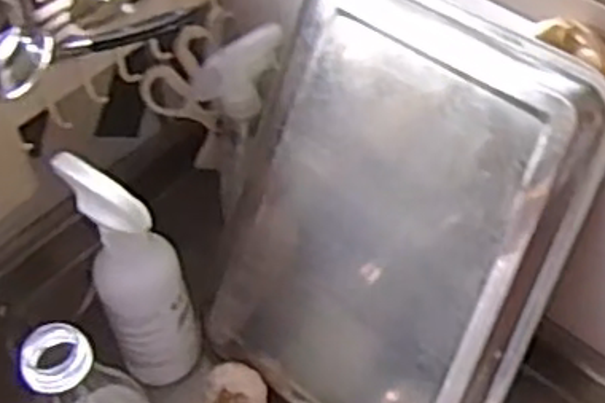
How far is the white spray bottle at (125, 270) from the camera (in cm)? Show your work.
Endpoints: (75, 155), (158, 387)
True size: about 20.4 cm
Size in pixels = sqrt((158 - 75)^2 + (387 - 155)^2) = 246 px
Focal length: about 920 px
Depth = focal length * true size / size in pixels = 920 * 20.4 / 246 = 76.3 cm
